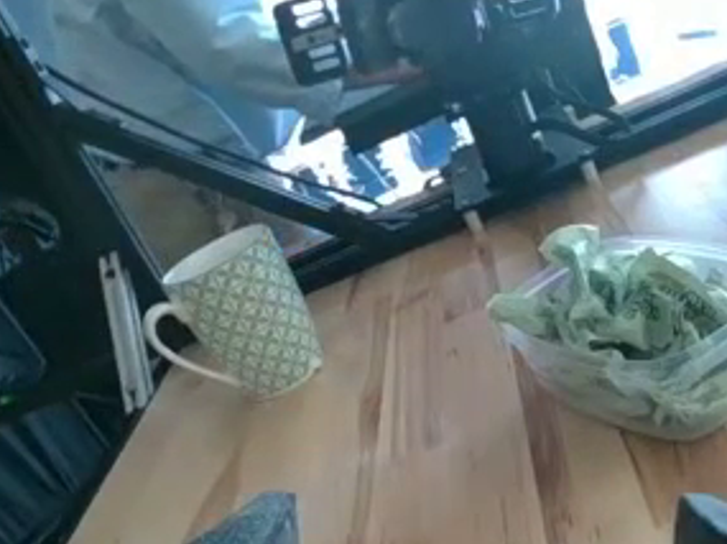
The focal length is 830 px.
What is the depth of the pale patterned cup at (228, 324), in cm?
59.3
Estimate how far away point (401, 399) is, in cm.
50.6
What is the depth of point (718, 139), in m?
0.645
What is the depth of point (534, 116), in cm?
70.5
